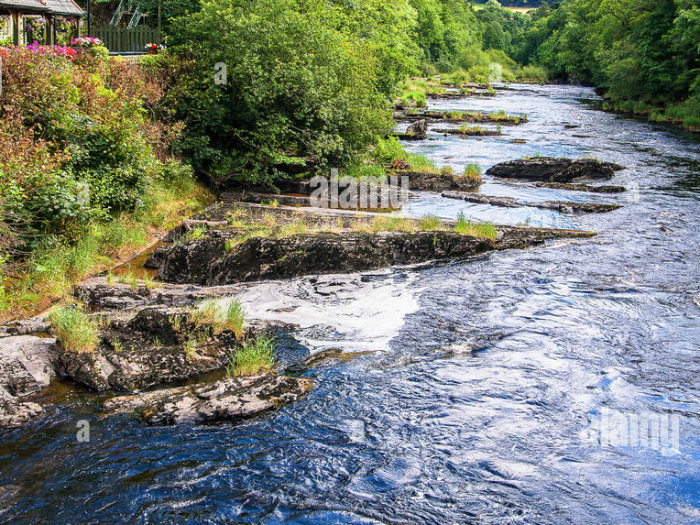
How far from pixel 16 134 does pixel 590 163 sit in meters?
22.6

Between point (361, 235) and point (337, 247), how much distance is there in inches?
35.6

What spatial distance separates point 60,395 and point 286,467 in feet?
12.7

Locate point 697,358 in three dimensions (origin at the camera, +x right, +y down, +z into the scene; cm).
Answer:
(618, 170, 1273)

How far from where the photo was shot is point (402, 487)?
8.90 meters

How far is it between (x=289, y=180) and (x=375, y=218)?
5.40m

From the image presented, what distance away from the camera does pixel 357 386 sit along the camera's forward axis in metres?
11.5

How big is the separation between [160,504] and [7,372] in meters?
3.91

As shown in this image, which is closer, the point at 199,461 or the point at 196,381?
the point at 199,461

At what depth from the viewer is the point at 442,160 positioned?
109 feet

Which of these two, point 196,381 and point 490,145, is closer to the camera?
point 196,381

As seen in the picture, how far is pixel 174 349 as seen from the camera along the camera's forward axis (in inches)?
468

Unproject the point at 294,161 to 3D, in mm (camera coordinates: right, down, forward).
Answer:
(-1825, -3332, 23512)

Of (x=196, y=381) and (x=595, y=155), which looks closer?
(x=196, y=381)

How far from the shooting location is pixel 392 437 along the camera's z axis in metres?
10.00

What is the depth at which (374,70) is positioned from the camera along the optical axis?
27.7 meters

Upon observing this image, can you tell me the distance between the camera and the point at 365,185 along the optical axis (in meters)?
24.8

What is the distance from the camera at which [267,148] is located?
23025 millimetres

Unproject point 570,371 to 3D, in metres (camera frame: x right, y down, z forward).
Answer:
(3.73, 1.84, 12.16)

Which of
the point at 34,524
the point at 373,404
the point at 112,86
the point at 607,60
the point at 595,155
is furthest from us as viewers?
the point at 607,60

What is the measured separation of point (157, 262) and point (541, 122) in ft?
131

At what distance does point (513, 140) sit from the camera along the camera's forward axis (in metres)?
39.8

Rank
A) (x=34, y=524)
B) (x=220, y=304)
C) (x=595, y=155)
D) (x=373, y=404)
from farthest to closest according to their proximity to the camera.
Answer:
(x=595, y=155)
(x=220, y=304)
(x=373, y=404)
(x=34, y=524)
